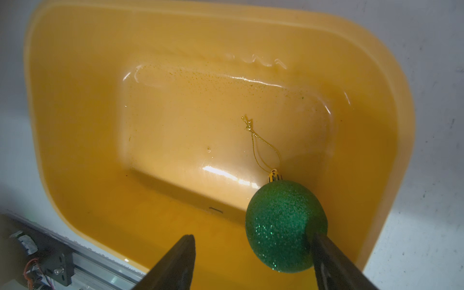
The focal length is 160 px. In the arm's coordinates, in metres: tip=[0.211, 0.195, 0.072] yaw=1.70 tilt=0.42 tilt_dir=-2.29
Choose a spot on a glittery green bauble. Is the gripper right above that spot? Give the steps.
Glittery green bauble: at (286, 226)
Going straight down, the gripper lands at: (250, 233)
Error right in the image ≈ 0.021 m
Error up in the image ≈ 0.010 m
Image right, in the arm's axes = (cos(yaw), sin(yaw)) = (cos(1.70), sin(1.70)) = (-0.129, 0.992)
Image up, in the arm's axes = (-sin(yaw), cos(yaw)) = (-0.992, -0.129)
Move = error right · image right + error up · image up = 0.021 · (-0.129, 0.992) + 0.010 · (-0.992, -0.129) = (-0.013, 0.020) m
Goal = tip + move = (0.211, 0.195) + (-0.013, 0.020) = (0.198, 0.215) m
Distance to move = √((-0.013)² + 0.020²) = 0.024 m
Lined up (within 0.02 m)? 0.024 ≥ 0.02, so no
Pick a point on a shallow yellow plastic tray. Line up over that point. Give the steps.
Shallow yellow plastic tray: at (75, 100)
Going straight down, the gripper lands at: (250, 233)
Error right in the image ≈ -0.158 m
Error up in the image ≈ 0.082 m
Image right, in the arm's axes = (cos(yaw), sin(yaw)) = (cos(1.70), sin(1.70)) = (-0.129, 0.992)
Image up, in the arm's axes = (-sin(yaw), cos(yaw)) = (-0.992, -0.129)
Move = error right · image right + error up · image up = -0.158 · (-0.129, 0.992) + 0.082 · (-0.992, -0.129) = (-0.061, -0.167) m
Goal = tip + move = (0.211, 0.195) + (-0.061, -0.167) = (0.150, 0.028) m
Distance to move = √((-0.061)² + (-0.167)²) = 0.178 m
Lined up to begin with (within 0.02 m)? 0.178 ≥ 0.02, so no
